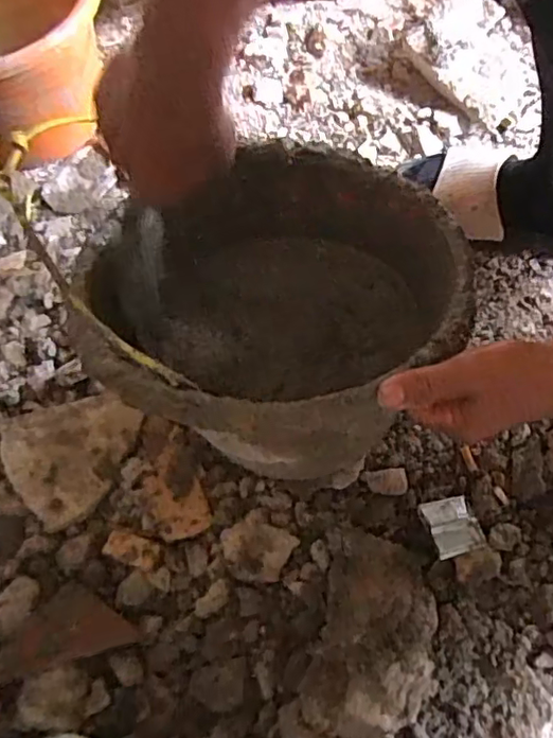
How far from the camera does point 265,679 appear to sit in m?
0.547

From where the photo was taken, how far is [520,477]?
0.563m

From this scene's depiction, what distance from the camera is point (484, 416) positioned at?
364 millimetres

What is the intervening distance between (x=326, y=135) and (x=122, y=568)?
51.6 cm

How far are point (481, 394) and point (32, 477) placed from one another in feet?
1.466

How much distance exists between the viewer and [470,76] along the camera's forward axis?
676 millimetres

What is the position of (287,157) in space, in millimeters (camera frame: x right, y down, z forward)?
(15, -174, 488)

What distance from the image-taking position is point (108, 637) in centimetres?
58.9

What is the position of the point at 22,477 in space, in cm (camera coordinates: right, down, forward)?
(-22.8, 9.7, 62.6)

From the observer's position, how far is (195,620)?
0.578 meters

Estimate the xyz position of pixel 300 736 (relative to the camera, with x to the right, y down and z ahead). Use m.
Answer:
(0.027, 0.286, 0.509)

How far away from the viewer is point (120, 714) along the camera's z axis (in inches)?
22.56

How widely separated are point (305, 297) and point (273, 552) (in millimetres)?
231

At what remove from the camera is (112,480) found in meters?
0.623

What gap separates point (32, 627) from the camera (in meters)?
0.596

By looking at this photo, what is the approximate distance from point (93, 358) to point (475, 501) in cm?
36.1

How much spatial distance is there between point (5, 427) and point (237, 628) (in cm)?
29.6
